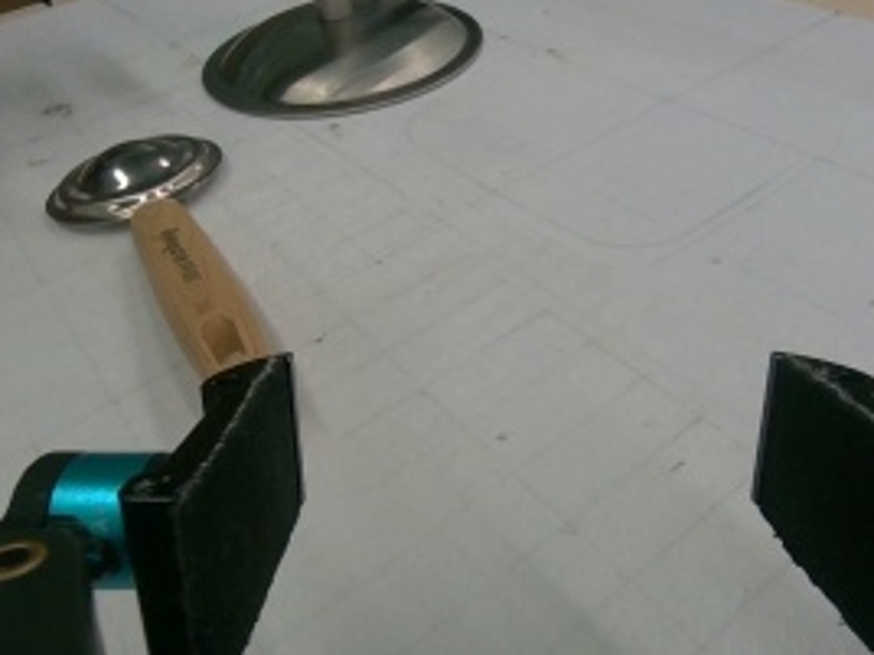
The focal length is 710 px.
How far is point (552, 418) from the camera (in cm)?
18.4
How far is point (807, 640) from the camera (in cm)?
13.8
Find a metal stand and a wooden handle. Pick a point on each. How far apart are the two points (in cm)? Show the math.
Metal stand: at (347, 53), depth ~ 35.1 cm
Wooden handle: at (200, 291), depth ~ 20.1 cm
Difference across the image ~ 13.8 cm
Depth difference = 35.1 - 20.1 = 15.0 cm
Distance = sqrt(difference across the image**2 + depth difference**2) = sqrt(13.8**2 + 15.0**2) = 20.4 cm
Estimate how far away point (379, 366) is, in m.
0.205
